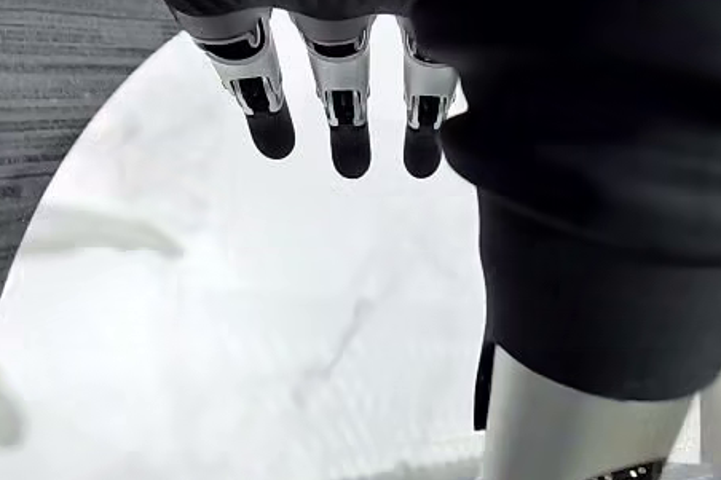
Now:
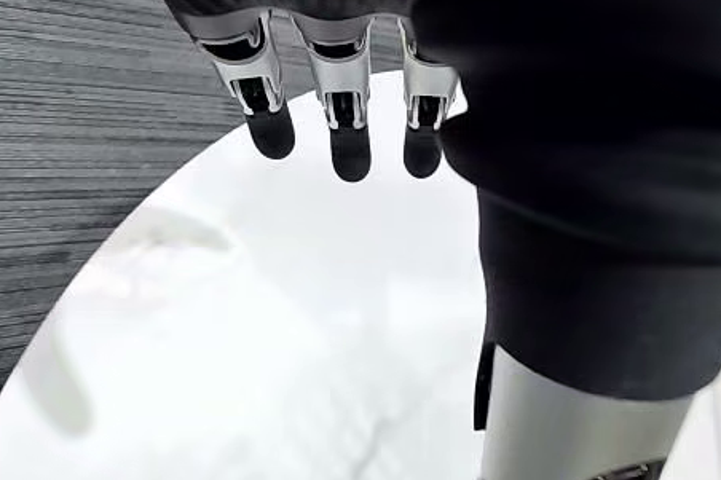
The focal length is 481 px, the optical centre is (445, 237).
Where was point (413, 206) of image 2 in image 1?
[377, 106]
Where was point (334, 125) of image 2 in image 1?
on the gripper
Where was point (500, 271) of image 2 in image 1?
on the gripper
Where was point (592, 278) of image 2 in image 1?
on the gripper
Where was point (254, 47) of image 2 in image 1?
on the gripper
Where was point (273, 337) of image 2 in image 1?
[257, 224]
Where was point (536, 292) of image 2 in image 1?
on the gripper
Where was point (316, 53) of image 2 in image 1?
on the gripper
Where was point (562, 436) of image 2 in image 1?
on the gripper
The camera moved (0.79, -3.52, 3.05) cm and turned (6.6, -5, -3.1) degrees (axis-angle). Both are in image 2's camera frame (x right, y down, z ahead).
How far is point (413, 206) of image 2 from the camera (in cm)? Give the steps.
Match in image 1: (377, 106)
Lens distortion: small
With the camera's turn undone = (377, 106) rotated by (-6.6, 5, 3.1) degrees = (426, 163)
Shift in y = 163 - 206 = -43 px
Pixels from centre = 163 - 237 = -74 px
Depth = (focal length * move down - pixels from centre * move ahead) / shift = (481 * (-3.52) - (-74) * 3.05) / (-43) = (-1693.12 - (-225.7)) / (-43) = -1467.42 / (-43) = 34.1 cm
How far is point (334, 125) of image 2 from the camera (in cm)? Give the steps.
Match in image 1: it moves with the camera, so can't triangulate
Depth by eye ~ 17.8 cm
